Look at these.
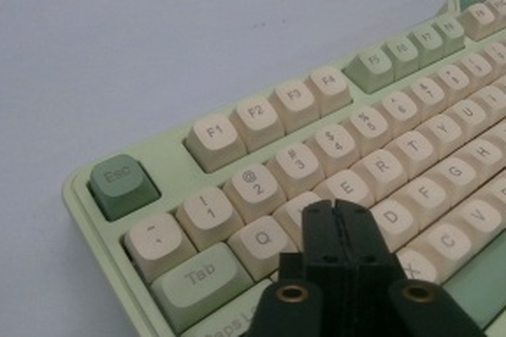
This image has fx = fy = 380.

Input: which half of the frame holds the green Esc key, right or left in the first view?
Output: left
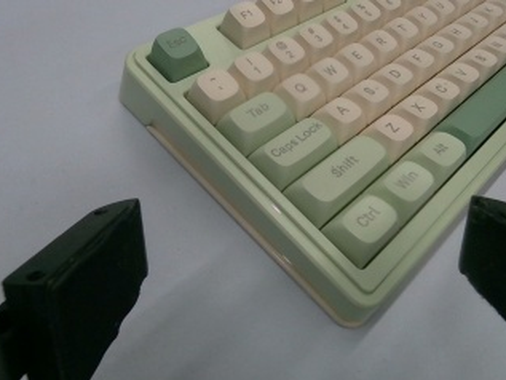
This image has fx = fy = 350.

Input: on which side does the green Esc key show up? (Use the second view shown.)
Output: left
